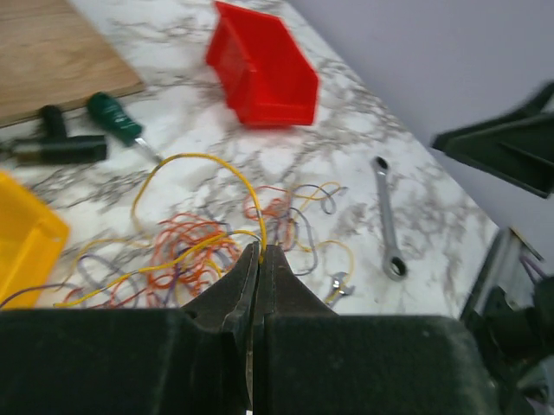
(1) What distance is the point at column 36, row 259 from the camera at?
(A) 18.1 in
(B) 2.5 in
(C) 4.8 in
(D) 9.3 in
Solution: (D)
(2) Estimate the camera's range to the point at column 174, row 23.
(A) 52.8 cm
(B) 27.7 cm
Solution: (A)
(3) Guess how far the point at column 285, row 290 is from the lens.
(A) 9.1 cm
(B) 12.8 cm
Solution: (A)
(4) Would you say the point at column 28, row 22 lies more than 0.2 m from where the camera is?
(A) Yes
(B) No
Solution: (A)
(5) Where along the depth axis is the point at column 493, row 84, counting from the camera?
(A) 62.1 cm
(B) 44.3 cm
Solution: (A)
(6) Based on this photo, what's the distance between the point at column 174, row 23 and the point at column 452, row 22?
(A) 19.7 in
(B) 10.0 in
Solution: (A)
